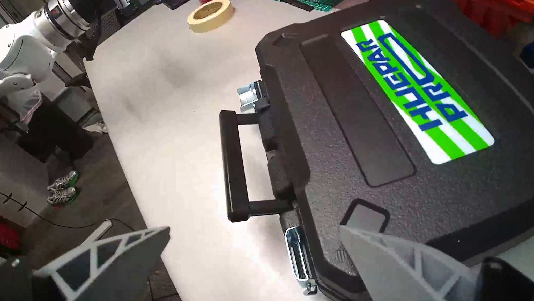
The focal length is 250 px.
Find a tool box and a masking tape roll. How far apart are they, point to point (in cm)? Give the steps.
Tool box: at (402, 122), depth ~ 15.4 cm
Masking tape roll: at (209, 22), depth ~ 55.2 cm
Offset in the image plane ~ 35.3 cm
Depth offset = 55.2 - 15.4 = 39.8 cm
Straight-line distance = sqrt(offset in the image plane**2 + depth offset**2) = sqrt(35.3**2 + 39.8**2) = 53.2 cm
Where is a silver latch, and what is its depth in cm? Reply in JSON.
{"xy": [294, 239], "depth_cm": 16.8}
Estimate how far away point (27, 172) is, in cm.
191.9
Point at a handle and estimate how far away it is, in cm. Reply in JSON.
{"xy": [239, 207], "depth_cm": 19.0}
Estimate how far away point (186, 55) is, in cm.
53.8
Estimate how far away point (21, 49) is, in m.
0.307
